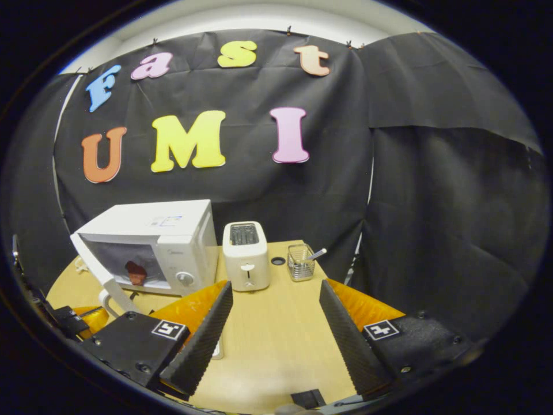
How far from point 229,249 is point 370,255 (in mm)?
777

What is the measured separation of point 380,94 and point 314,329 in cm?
109.7

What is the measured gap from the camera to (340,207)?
0.906 m

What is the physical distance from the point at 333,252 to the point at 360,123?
0.821m

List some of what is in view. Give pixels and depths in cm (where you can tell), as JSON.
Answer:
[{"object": "microwave", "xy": [159, 230], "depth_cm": 36.5}, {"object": "white toaster", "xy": [246, 256], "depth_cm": 44.8}, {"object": "wire basket", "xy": [299, 262]}]

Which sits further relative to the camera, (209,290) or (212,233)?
(212,233)

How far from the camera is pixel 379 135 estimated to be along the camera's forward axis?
2.400 ft

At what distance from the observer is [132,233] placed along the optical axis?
33.8cm

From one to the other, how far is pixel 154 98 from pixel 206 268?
90.3cm

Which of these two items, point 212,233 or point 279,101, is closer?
point 212,233

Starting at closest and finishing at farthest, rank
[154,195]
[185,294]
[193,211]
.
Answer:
1. [185,294]
2. [193,211]
3. [154,195]

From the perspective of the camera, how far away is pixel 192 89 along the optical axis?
2.146 feet

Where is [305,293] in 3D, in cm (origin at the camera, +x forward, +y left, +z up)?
(48.1, -8.7, -28.6)

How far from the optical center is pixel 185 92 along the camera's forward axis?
0.650 metres

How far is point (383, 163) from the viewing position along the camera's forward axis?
29.31 inches

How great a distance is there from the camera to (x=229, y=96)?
2.310 ft

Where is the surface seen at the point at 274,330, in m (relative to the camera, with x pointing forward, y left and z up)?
(0.349, 0.002, -0.334)

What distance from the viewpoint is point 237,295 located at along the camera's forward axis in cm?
47.2
